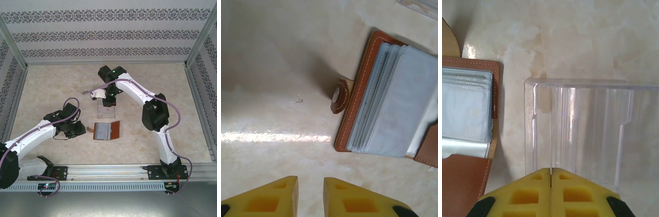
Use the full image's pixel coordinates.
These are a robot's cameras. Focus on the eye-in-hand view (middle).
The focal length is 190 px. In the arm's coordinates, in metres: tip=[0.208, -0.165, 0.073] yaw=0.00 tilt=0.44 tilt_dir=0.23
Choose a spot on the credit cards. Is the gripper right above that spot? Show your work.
Credit cards: at (432, 114)
Spot straight below the gripper: (277, 134)
Error right in the picture ≈ 0.154 m
Error up in the picture ≈ 0.001 m
Picture right, in the arm's axes = (cos(yaw), sin(yaw)) = (cos(0.00), sin(0.00)) = (1.000, 0.000)
Picture up, in the arm's axes = (-sin(yaw), cos(yaw)) = (0.000, 1.000)
Move = error right * picture right + error up * picture up = 0.154 * (1.000, 0.000) + 0.001 * (0.000, 1.000) = (0.154, 0.001) m
New position = tip + move = (0.208, -0.165) + (0.154, 0.001) = (0.362, -0.164) m
Distance to move = sqrt(0.154^2 + 0.001^2) = 0.154 m
Lined up (within 0.02 m)? 0.154 >= 0.02, so no
